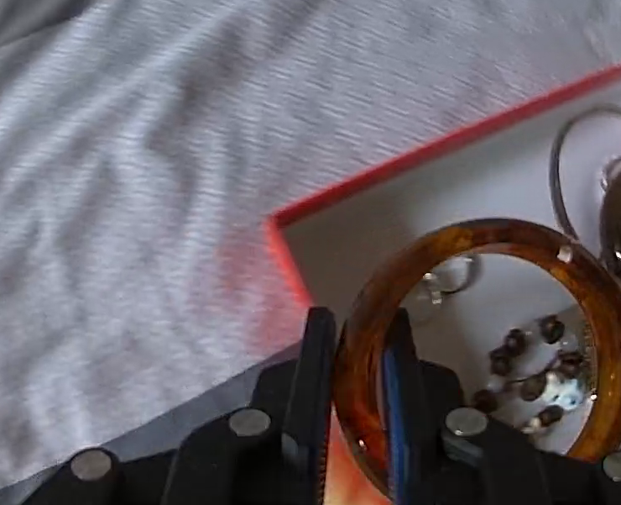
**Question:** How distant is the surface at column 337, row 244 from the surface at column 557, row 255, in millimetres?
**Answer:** Roughly 88 mm.

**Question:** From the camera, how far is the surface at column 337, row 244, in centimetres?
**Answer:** It's roughly 18.9 cm from the lens.

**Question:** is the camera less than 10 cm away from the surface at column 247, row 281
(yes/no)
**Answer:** no

